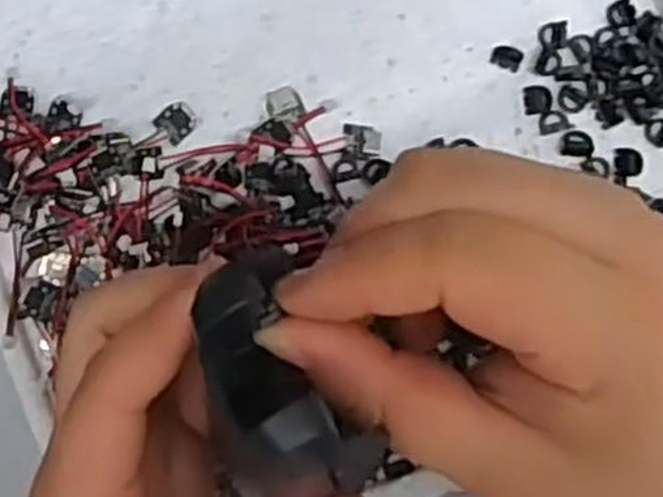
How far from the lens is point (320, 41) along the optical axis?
33.7cm

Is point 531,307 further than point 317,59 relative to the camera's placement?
No

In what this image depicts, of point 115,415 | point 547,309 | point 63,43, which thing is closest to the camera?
point 547,309

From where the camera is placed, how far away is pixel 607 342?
187mm

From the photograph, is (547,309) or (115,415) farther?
(115,415)

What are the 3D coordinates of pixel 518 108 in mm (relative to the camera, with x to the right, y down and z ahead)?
(65, -51, 347)

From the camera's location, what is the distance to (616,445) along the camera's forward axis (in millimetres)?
198

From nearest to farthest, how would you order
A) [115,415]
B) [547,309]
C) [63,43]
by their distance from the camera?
[547,309]
[115,415]
[63,43]

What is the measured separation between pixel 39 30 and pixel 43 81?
0.064 feet

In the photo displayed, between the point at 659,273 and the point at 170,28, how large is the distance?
19.9 cm

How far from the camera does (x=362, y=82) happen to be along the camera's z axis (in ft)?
1.11

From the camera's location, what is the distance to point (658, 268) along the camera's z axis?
19.5cm

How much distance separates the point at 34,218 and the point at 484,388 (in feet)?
0.60

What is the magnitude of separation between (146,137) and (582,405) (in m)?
0.19

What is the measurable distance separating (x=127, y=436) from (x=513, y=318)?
0.09 meters

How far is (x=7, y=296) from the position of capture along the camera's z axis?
0.32 m

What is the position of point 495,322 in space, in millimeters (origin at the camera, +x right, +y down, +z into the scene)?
(30, 14, 192)

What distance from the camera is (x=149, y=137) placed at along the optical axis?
329 millimetres

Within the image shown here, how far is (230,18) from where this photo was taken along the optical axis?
0.33 meters

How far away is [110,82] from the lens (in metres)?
0.33

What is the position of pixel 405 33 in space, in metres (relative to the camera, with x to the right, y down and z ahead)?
(0.026, -0.079, 0.342)

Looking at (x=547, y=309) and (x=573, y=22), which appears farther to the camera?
(x=573, y=22)

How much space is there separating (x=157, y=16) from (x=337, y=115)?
0.247 ft
